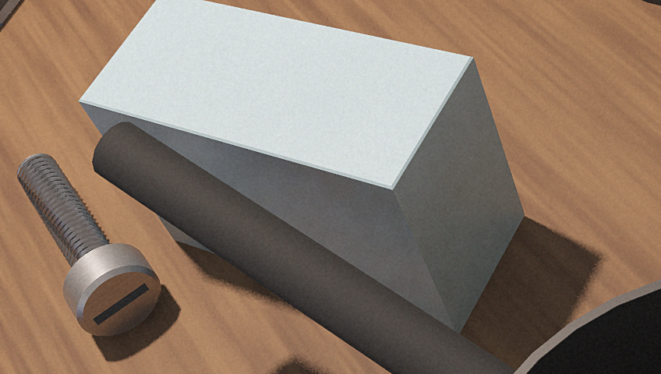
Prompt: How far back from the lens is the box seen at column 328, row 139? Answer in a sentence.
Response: Measured from the camera, the box seen at column 328, row 139 is 45.5 cm away.

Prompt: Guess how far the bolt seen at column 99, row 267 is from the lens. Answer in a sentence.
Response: Along the camera's viewing axis, the bolt seen at column 99, row 267 is 53.3 cm out.

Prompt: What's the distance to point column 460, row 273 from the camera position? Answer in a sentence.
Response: Point column 460, row 273 sits 49.2 cm from the camera.

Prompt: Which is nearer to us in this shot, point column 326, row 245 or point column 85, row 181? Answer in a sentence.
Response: Of point column 326, row 245 and point column 85, row 181, the one in front from the camera's view is point column 326, row 245.

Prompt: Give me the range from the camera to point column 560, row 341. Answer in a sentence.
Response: Looking through the camera, point column 560, row 341 is about 38.1 cm away.

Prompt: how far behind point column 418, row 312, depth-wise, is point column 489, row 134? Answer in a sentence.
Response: The depth of point column 489, row 134 exceeds that of point column 418, row 312 by 8.5 cm.

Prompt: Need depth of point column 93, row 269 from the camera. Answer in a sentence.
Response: Measured from the camera, point column 93, row 269 is 53.4 cm away.

